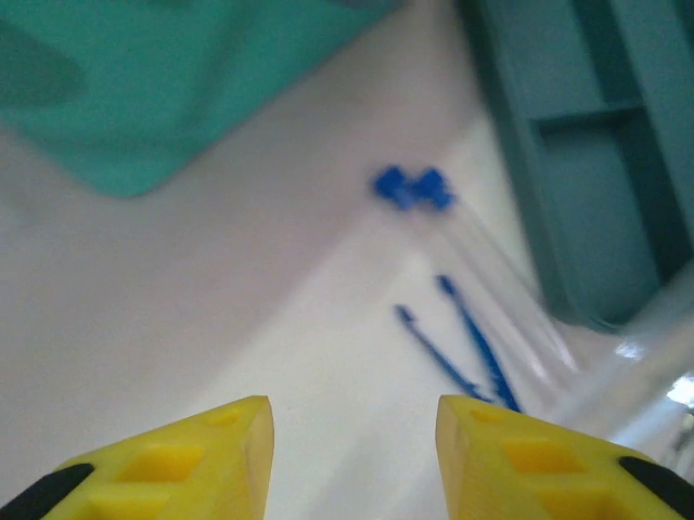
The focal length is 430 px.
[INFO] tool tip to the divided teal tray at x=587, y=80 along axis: 19 centimetres
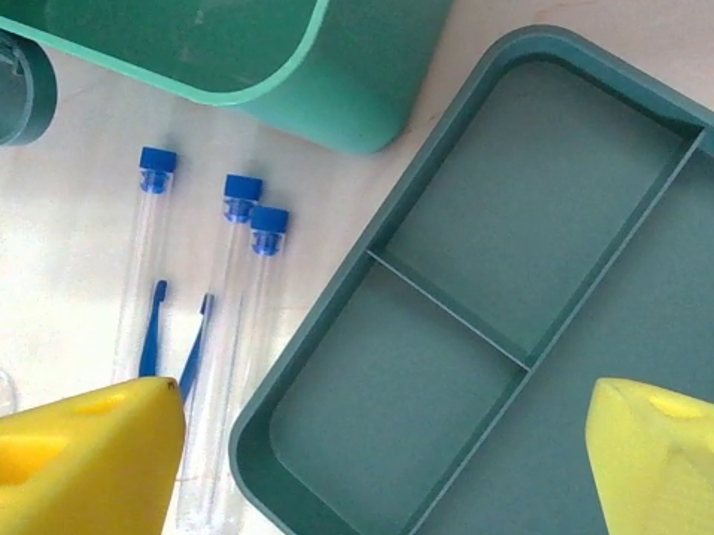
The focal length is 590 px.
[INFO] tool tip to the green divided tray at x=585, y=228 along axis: 13 centimetres
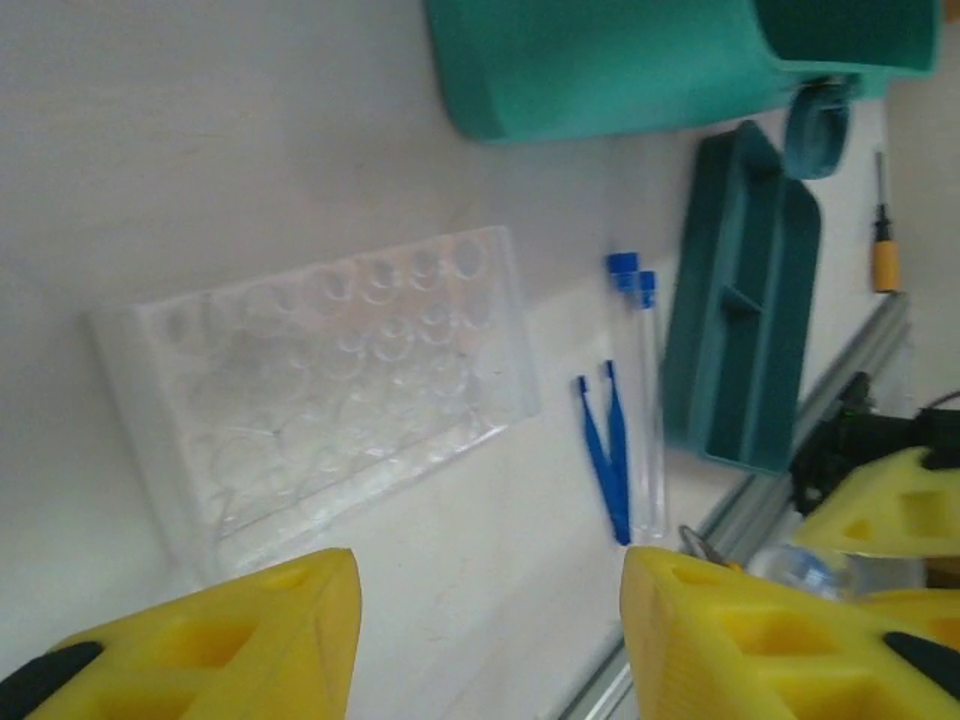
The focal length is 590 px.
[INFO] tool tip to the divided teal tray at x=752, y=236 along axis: 34 centimetres
